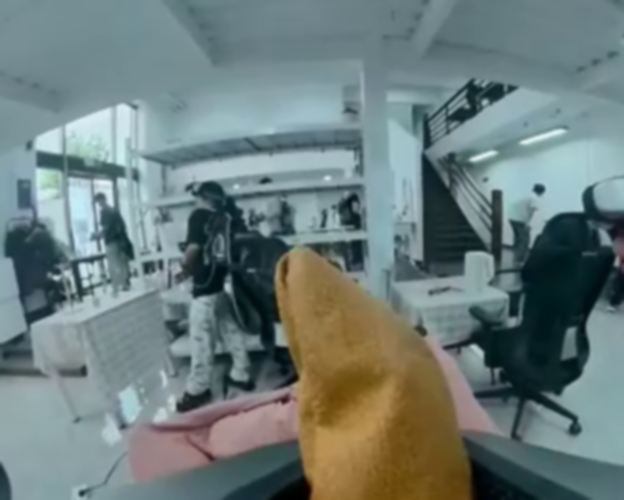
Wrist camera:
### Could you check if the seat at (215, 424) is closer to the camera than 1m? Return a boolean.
true

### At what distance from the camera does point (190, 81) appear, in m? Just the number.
2.84

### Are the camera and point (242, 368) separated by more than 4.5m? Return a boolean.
false

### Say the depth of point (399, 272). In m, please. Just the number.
2.48

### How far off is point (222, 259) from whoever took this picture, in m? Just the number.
1.89

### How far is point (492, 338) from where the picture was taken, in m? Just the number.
1.24

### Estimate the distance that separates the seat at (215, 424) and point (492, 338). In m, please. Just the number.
1.35

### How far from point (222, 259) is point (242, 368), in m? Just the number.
0.83

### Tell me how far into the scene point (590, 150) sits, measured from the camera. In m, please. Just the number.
2.89

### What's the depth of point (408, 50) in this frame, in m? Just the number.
2.45

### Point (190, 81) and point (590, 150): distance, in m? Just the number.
5.18

